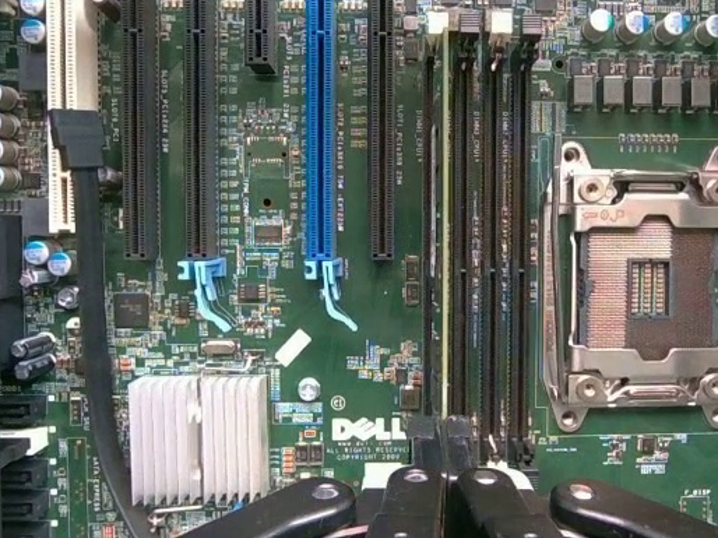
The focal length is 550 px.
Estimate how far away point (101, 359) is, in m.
0.184
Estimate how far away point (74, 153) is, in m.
0.167
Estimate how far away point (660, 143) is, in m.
0.196
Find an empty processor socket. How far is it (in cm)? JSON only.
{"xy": [650, 278], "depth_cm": 19.5}
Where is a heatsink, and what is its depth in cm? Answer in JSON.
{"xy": [196, 438], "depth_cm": 18.5}
